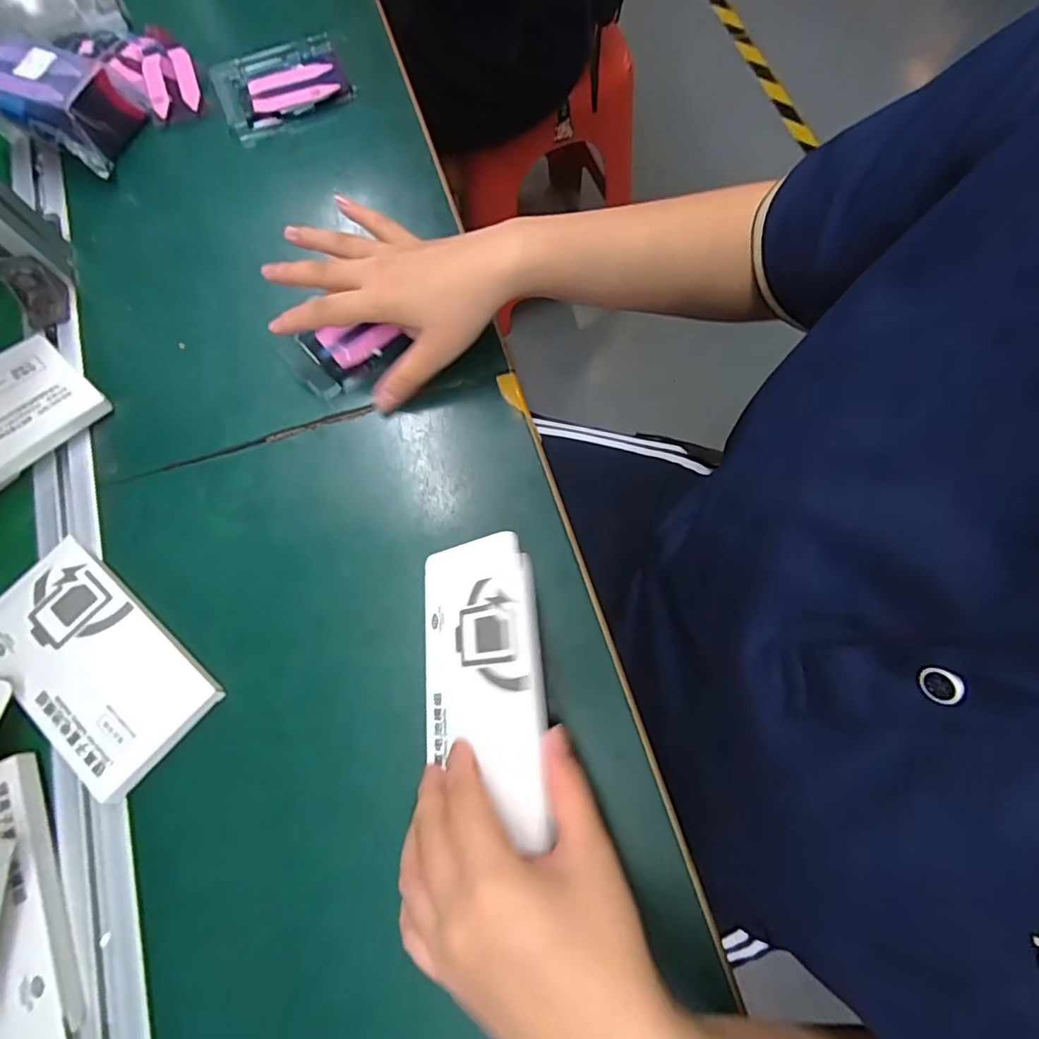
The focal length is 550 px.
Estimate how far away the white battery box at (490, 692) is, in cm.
30.4
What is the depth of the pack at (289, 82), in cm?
48.3
